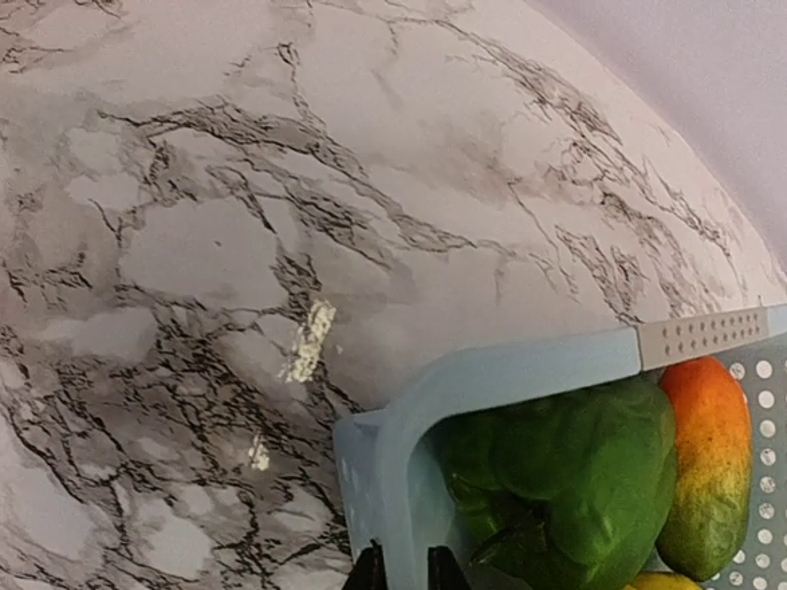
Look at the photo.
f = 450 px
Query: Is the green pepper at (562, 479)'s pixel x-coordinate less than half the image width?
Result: No.
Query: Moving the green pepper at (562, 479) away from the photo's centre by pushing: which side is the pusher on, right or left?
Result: Left.
